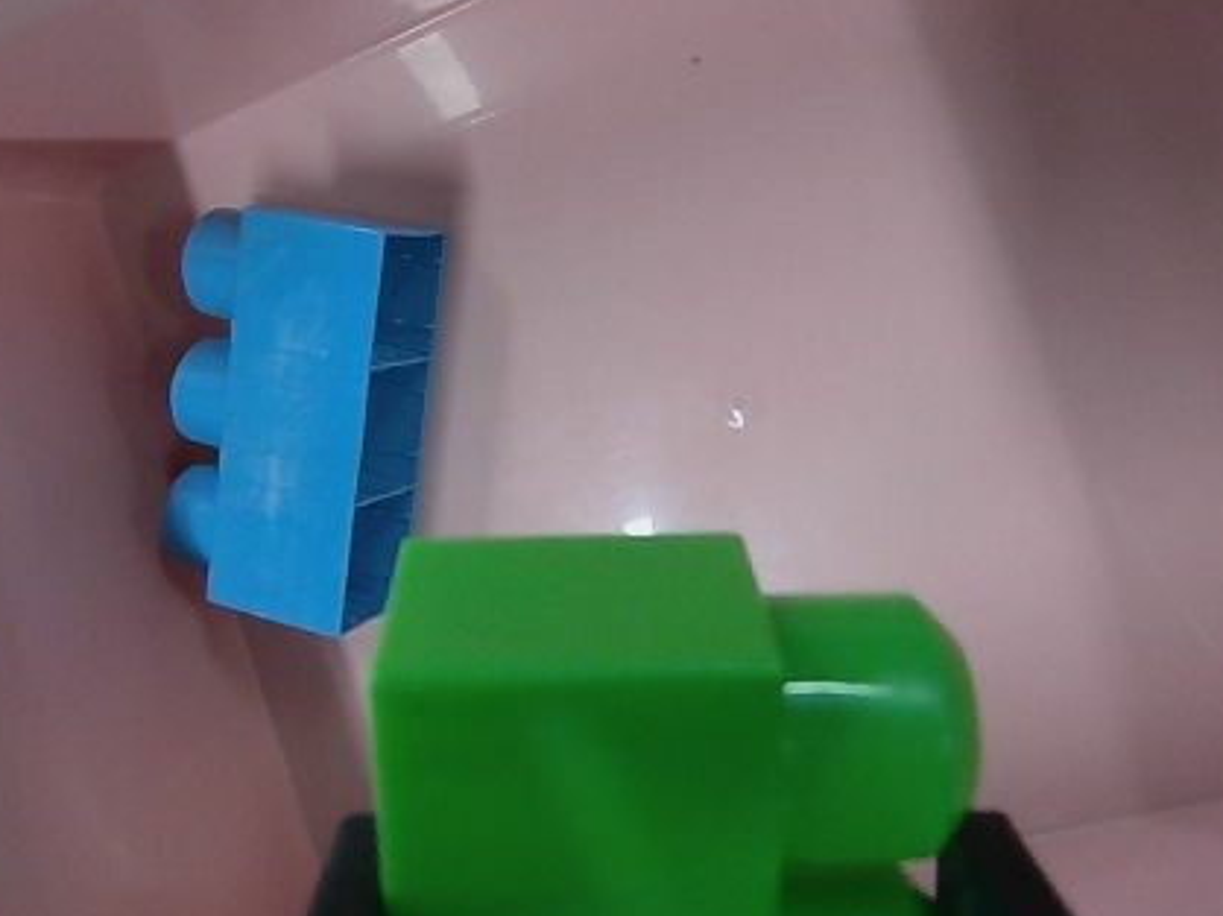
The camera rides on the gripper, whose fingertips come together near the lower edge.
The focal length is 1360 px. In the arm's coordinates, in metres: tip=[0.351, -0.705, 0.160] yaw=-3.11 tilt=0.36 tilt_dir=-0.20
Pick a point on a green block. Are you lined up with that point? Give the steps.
Green block: pixel (595, 803)
Where the gripper would land: (670, 879)
Error right in the image ≈ 0.003 m
Error up in the image ≈ 0.020 m
Image right, in the arm's axes = (cos(yaw), sin(yaw)) = (cos(-3.11), sin(-3.11)) = (-1.000, -0.032)
Image up, in the arm's axes = (-sin(yaw), cos(yaw)) = (0.032, -1.000)
Move = error right × image right + error up × image up = 0.003 × (-1.000, -0.032) + 0.020 × (0.032, -1.000) = (-0.002, -0.020) m
Target = tip + move = (0.351, -0.705) + (-0.002, -0.020) = (0.349, -0.725) m
Length of the move = √((-0.002)² + (-0.020)²) = 0.02010 m
Lined up (within 0.02 m)? 0.02010 ≥ 0.02, so no
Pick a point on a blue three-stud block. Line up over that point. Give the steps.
Blue three-stud block: pixel (308, 419)
Where the gripper would land: (670, 879)
Error right in the image ≈ -0.119 m
Error up in the image ≈ 0.049 m
Image right, in the arm's axes = (cos(yaw), sin(yaw)) = (cos(-3.11), sin(-3.11)) = (-1.000, -0.032)
Image up, in the arm's axes = (-sin(yaw), cos(yaw)) = (0.032, -1.000)
Move = error right × image right + error up × image up = -0.119 × (-1.000, -0.032) + 0.049 × (0.032, -1.000) = (0.121, -0.045) m
Target = tip + move = (0.351, -0.705) + (0.121, -0.045) = (0.472, -0.750) m
Length of the move = √(0.121² + (-0.045)²) = 0.129 m
Already lined up (within 0.02 m)? 0.129 ≥ 0.02, so no
